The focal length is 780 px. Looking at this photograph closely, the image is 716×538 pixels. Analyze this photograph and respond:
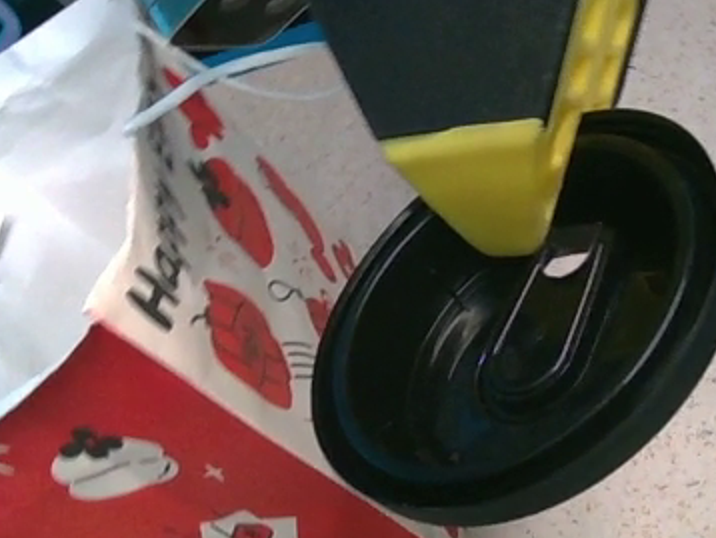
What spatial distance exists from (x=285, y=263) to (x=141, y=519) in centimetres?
12.6

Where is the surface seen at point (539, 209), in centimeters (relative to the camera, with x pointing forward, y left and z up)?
(15.5, -3.7, 1.2)

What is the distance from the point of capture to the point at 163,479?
282mm

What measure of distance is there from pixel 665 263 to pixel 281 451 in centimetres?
17.5

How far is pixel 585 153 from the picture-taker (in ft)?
0.510

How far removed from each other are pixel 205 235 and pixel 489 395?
0.174m

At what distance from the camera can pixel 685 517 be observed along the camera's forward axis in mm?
344

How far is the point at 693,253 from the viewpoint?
11.8cm

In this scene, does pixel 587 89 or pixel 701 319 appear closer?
pixel 701 319

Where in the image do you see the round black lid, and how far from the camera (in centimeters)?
(533, 319), 15.7 centimeters

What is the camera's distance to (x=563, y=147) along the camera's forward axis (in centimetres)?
15.5

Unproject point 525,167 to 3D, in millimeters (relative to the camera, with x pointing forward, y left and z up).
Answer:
(147, -32, 19)

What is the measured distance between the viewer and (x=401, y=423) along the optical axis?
160mm

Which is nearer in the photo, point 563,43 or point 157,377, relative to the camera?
point 563,43

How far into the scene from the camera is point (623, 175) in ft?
0.482

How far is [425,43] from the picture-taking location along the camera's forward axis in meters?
0.148

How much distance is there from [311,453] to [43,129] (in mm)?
221

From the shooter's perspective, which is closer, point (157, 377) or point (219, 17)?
point (219, 17)
